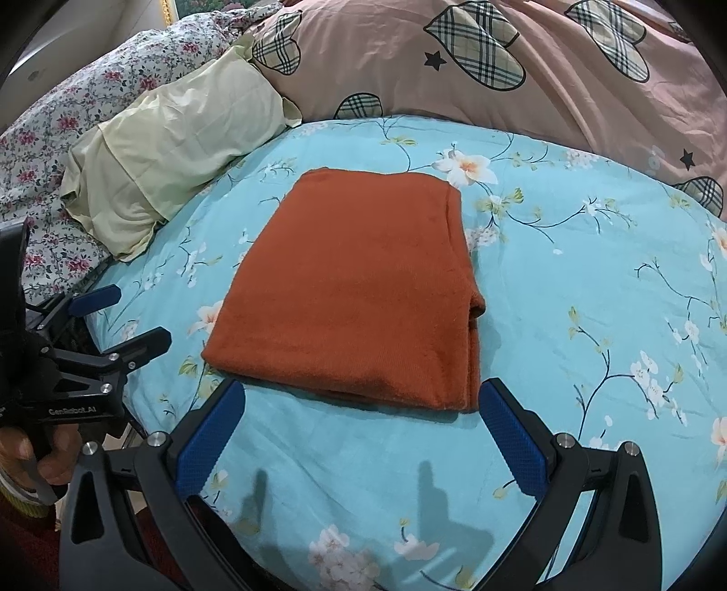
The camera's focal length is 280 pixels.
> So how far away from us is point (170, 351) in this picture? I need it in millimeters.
266 millimeters.
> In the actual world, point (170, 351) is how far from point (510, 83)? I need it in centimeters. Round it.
67 centimeters.
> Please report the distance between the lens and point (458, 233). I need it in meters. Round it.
0.26 meters.
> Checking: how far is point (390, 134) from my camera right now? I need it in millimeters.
480 millimeters.
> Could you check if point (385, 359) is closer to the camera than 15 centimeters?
No.
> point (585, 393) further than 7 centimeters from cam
Yes.
